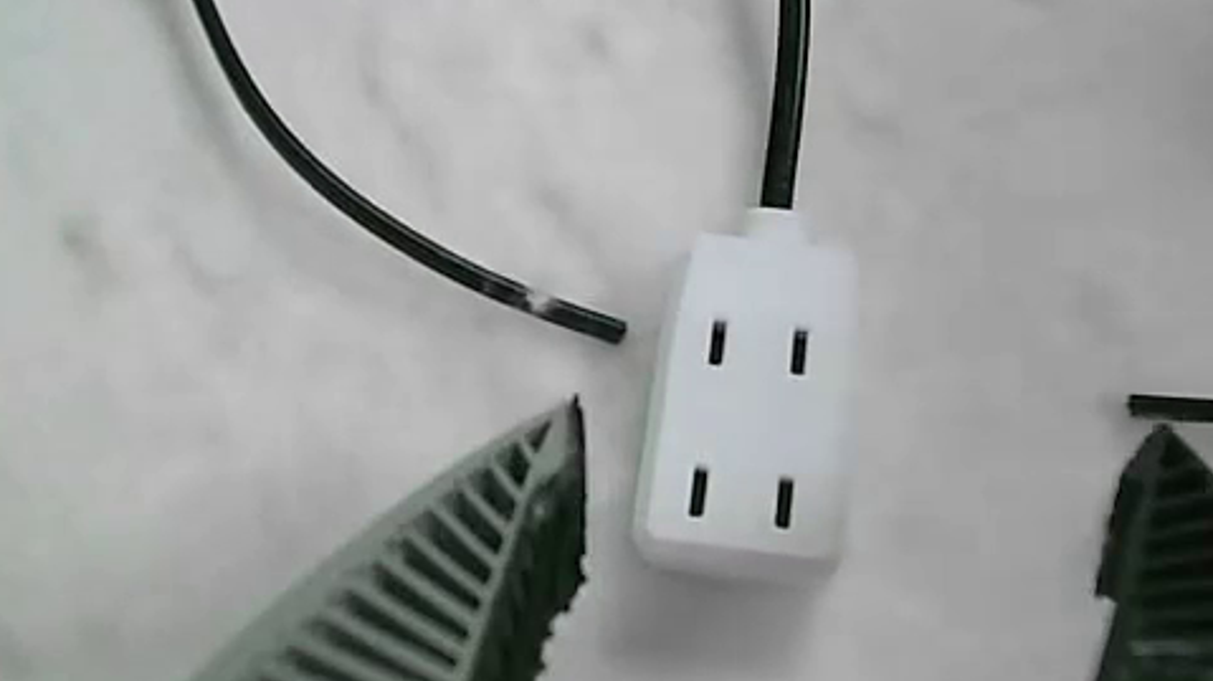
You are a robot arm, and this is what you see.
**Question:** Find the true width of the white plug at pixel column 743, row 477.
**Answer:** 28 mm.

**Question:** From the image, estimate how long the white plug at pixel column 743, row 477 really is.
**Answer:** 57 mm.

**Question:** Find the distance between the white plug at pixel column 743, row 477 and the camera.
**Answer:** 160 mm.

